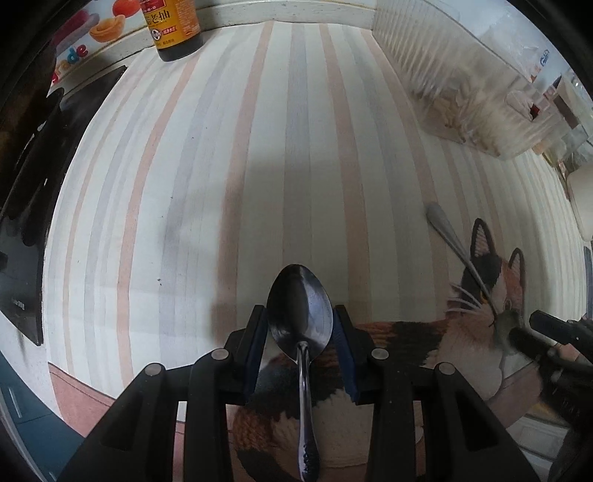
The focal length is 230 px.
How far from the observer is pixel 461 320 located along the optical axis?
129 millimetres

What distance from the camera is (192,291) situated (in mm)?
126

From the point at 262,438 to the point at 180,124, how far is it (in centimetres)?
24.6

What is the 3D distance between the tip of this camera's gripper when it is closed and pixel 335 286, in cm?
2.6

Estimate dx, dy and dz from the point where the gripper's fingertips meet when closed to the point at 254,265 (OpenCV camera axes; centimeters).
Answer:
(-2.5, -2.7, 0.1)

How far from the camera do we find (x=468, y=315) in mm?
130

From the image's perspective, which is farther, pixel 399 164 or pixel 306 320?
pixel 399 164

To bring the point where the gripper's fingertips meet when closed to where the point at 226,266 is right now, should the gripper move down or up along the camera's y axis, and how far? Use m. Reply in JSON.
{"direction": "up", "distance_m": 0.026}

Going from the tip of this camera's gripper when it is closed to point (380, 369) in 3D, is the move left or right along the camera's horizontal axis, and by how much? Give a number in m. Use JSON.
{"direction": "right", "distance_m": 0.027}

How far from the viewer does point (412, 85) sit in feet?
0.565

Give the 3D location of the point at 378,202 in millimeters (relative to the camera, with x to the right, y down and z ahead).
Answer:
(54, -33, 144)

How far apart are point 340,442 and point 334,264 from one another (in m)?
0.122

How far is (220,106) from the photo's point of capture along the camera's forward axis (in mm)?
158

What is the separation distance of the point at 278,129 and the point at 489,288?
0.211 m

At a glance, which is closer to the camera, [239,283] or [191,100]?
[239,283]

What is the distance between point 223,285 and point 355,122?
0.513ft

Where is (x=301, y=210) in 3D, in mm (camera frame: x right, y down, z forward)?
(2, -25, 140)

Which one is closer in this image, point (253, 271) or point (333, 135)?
point (253, 271)

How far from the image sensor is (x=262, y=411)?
4.41 inches

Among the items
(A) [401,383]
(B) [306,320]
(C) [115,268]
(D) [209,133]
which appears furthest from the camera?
(D) [209,133]

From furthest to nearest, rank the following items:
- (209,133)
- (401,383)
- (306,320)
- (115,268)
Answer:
(209,133)
(115,268)
(306,320)
(401,383)

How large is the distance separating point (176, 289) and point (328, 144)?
0.471ft

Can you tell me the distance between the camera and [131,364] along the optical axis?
11.2 centimetres

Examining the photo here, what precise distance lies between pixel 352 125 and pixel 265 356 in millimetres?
178

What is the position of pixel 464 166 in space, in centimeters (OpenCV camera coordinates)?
(15.4, -7.9, 15.8)

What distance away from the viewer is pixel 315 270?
0.132m

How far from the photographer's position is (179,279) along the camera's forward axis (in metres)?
0.127
